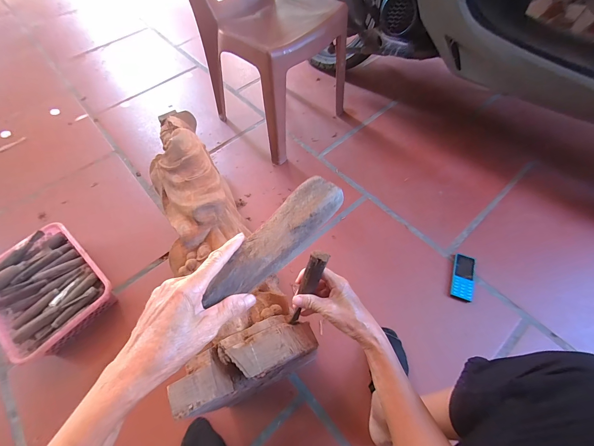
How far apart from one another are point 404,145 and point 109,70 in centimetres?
140.5

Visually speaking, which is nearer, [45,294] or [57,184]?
[45,294]

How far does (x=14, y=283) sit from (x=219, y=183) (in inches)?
23.29

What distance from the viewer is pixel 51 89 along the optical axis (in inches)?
50.70

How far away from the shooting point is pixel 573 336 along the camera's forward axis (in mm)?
718

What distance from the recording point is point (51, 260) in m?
0.74

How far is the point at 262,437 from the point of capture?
23.39 inches

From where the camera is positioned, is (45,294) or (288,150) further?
(288,150)

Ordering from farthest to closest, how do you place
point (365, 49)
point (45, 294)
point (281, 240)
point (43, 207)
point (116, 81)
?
point (116, 81)
point (365, 49)
point (43, 207)
point (45, 294)
point (281, 240)

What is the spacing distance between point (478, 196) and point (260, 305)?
78.9 centimetres

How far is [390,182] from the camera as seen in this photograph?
97.3cm

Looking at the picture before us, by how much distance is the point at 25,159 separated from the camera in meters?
1.04

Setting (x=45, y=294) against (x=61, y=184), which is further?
(x=61, y=184)

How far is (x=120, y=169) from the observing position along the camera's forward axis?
1.00m

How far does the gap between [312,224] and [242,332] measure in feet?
0.71

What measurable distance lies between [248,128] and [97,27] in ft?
4.21

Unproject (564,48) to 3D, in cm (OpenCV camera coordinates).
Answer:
(73.5, -48.1, 76.4)

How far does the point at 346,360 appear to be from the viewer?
617 millimetres

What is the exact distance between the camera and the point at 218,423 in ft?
1.96

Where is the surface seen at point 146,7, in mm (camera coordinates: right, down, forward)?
(-900, -1285, 1655)

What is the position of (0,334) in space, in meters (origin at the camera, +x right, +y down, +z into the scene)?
(-0.681, 0.257, 0.637)

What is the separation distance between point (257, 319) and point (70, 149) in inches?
43.09

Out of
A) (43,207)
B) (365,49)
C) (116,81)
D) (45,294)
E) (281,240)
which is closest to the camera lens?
(281,240)
